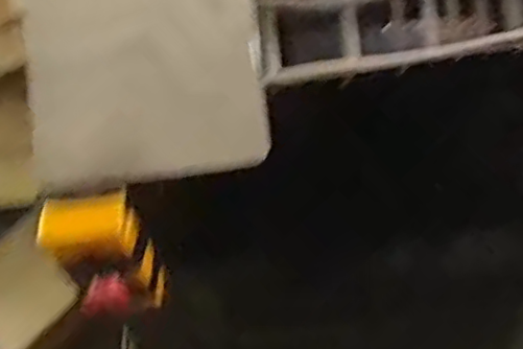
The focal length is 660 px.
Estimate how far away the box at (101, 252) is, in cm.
58.9
